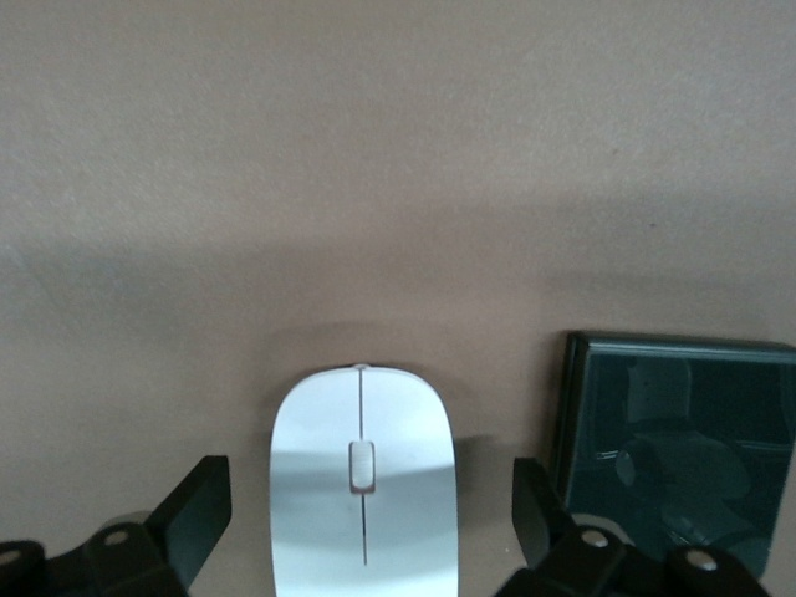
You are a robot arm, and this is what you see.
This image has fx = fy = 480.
**From the gripper's perspective, how far above or below its aim is the mouse near x=363, y=460?**
up by 19 millimeters

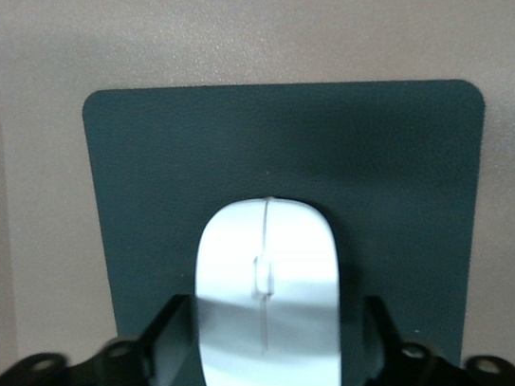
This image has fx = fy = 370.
**From the gripper's perspective, how far above or below its aim is the mouse near x=266, y=261?
(1) down by 36 millimeters (2) up by 36 millimeters**
2

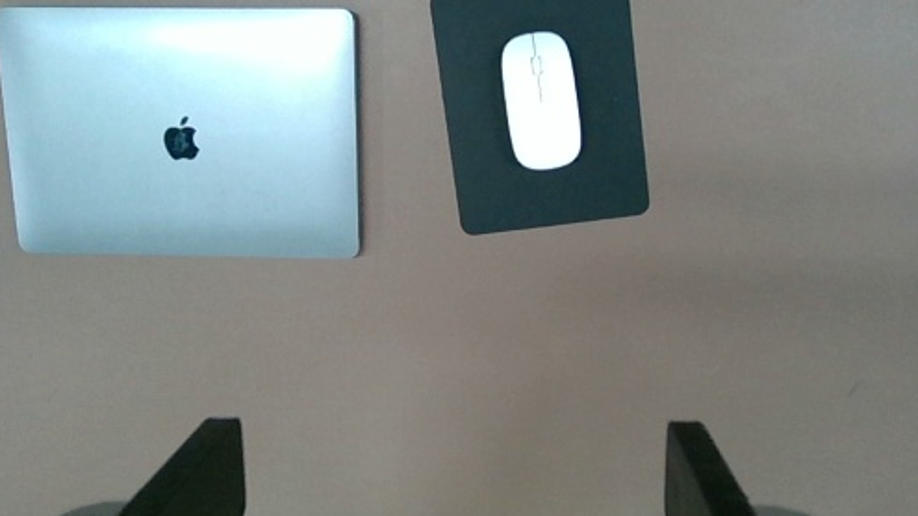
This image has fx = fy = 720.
**From the gripper's perspective, how far above or below its aim is the mouse near x=536, y=58?
(1) down by 128 millimeters (2) up by 128 millimeters**
2

